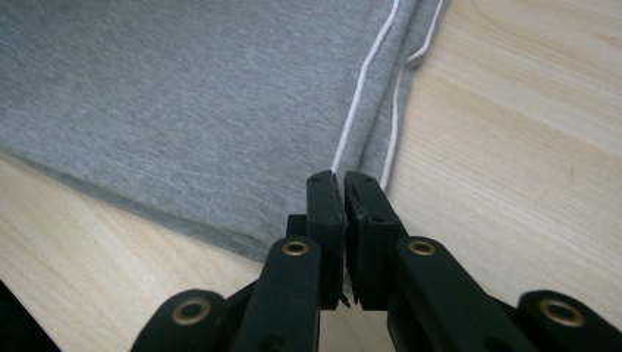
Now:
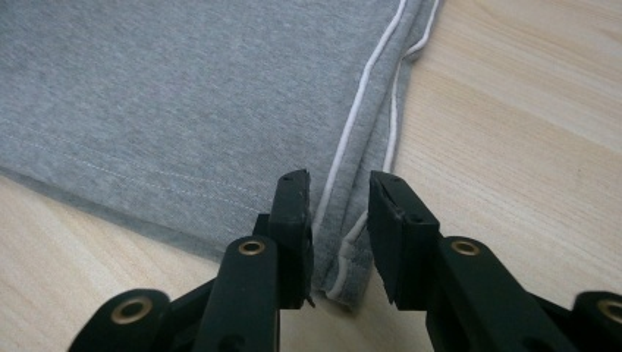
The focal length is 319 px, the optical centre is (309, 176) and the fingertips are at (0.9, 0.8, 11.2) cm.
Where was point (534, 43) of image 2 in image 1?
[533, 48]
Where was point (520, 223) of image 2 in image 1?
[514, 219]
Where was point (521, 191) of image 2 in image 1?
[516, 189]
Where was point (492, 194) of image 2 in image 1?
[488, 191]
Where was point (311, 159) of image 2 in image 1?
[318, 155]
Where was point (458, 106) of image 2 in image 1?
[458, 109]
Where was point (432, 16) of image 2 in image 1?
[433, 25]
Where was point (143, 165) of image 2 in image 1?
[167, 164]
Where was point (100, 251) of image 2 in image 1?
[131, 242]
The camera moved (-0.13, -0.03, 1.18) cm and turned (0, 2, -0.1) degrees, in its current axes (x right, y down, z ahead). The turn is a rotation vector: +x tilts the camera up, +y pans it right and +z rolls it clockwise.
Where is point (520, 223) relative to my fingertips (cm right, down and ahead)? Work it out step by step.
In image 1: (514, 219)
Lens distortion: small
Without the rotation = (514, 219) rotated by (0, -2, 0.1) degrees = (499, 218)
Shift in x = 499 - 520 = -21 px
Pixels from centre = 499 - 309 = 190 px
Depth = (focal length * move right - pixels from centre * move ahead) / shift = (319 * (-0.13) - 190 * 1.18) / (-21) = (-41.47 - 224.2) / (-21) = -265.67 / (-21) = 12.7 cm
Right of the camera = (x - centre x) * depth / focal length = (520 - 309) * 12.7 / 319 = 8.4 cm
Down from the camera = (y - centre y) * depth / focal length = (223 - 176) * 12.7 / 319 = 1.9 cm
From the fingertips = (right, down, depth) - fingertips = (8.4, 1.9, 12.7) - (0.9, 0.8, 11.2) = (7.5, 1.1, 1.5) cm
Between the fingers? no
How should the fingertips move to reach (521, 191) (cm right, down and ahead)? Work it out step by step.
In image 1: (516, 189)
Lens distortion: small
Without the rotation = (516, 189) rotated by (0, -2, 0.1) degrees = (500, 189)
Shift in x = 500 - 521 = -21 px
Pixels from centre = 500 - 309 = 191 px
Depth = (focal length * move right - pixels from centre * move ahead) / shift = (319 * (-0.13) - 191 * 1.18) / (-21) = (-41.47 - 225.38) / (-21) = -266.85 / (-21) = 12.7 cm
Right of the camera = (x - centre x) * depth / focal length = (521 - 309) * 12.7 / 319 = 8.4 cm
Down from the camera = (y - centre y) * depth / focal length = (191 - 176) * 12.7 / 319 = 0.6 cm
From the fingertips = (right, down, depth) - fingertips = (8.4, 0.6, 12.7) - (0.9, 0.8, 11.2) = (7.5, -0.2, 1.5) cm
Between the fingers? no
